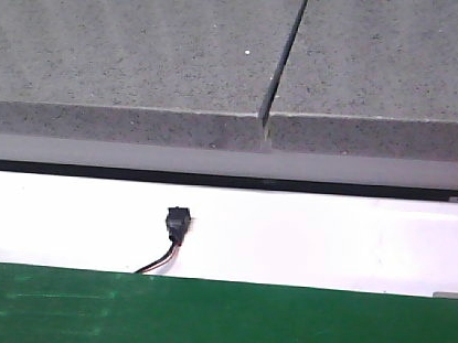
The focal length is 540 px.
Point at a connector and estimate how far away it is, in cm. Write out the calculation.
Position in the image: (179, 215)
Edges: (178, 207), (178, 245)
Span in the image = 245 − 207 = 38 px
Real span ≈ 3.7 cm
Depth = focal length × real span ÷ span in the image = 540 × 3.7 ÷ 38 = 52.6 cm
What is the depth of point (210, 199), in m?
0.548
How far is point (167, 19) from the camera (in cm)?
61.1
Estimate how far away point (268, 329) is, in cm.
35.2
